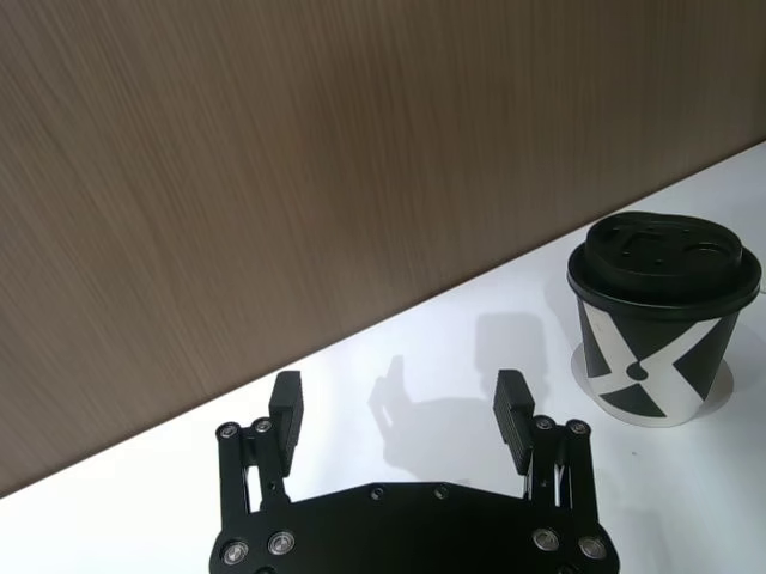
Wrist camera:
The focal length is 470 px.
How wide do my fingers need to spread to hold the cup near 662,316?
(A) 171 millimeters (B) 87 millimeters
B
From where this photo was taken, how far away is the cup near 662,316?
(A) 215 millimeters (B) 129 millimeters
A
